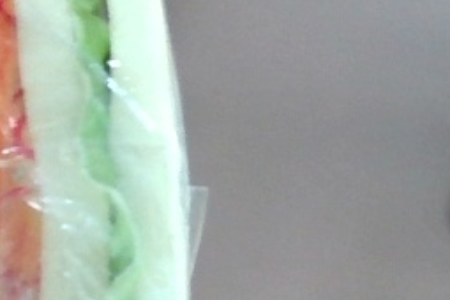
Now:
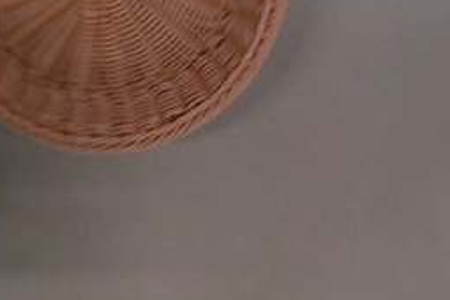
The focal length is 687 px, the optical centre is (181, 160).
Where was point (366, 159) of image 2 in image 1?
hidden
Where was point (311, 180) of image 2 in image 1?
hidden
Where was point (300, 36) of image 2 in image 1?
hidden
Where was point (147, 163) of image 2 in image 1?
out of view
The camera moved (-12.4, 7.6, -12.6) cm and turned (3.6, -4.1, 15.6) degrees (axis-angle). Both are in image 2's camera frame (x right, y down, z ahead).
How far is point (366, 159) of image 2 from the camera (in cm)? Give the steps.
Match in image 1: hidden, so can't triangulate
Depth ~ 62.0 cm
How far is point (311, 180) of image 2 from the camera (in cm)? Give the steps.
Match in image 1: hidden, so can't triangulate
Depth ~ 63.0 cm
